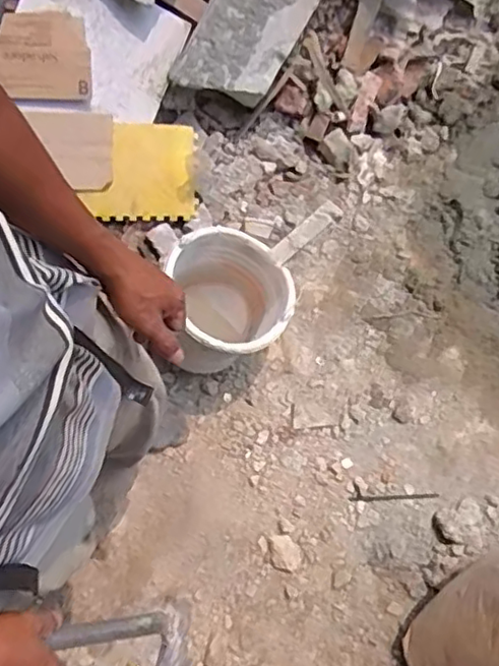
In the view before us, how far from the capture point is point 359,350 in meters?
1.438

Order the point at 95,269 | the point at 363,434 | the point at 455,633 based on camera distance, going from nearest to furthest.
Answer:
the point at 95,269 → the point at 455,633 → the point at 363,434

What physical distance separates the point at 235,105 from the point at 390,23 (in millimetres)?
396

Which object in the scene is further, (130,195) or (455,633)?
(130,195)

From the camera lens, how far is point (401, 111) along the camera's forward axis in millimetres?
1527

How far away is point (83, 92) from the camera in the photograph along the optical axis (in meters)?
1.390

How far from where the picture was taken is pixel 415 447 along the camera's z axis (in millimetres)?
1384

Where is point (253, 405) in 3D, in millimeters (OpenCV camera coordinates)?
(6, 147, 1334)

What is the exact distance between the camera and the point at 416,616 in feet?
3.969

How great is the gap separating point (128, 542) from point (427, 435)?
2.129 ft

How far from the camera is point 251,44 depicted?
1411 mm

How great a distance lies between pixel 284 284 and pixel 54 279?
778 millimetres

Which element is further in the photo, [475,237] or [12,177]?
[475,237]

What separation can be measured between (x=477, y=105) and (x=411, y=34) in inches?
9.81

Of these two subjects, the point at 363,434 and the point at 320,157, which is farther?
the point at 320,157

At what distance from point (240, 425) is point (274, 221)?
48.3 centimetres

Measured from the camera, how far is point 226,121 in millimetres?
1575

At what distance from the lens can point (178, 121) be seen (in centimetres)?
149.6

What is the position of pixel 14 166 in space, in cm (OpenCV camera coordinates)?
(-19.4, -13.7, 52.6)

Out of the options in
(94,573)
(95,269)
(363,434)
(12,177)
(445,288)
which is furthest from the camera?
(445,288)

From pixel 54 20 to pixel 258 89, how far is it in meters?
0.468

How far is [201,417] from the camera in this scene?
1321 millimetres

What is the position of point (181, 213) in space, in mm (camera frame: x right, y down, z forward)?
(-152, -265, 1434)
